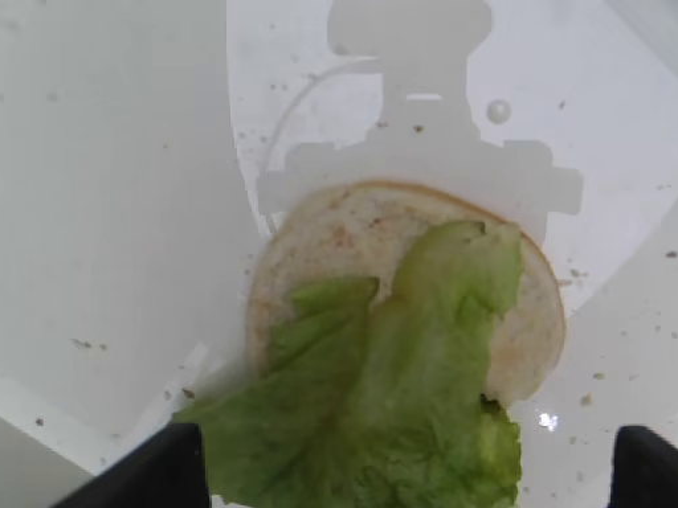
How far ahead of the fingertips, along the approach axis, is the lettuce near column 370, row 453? 54 millimeters
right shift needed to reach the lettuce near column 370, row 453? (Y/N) N
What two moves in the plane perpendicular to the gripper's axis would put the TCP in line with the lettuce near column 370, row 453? 11 millimeters to the left and 33 millimeters down
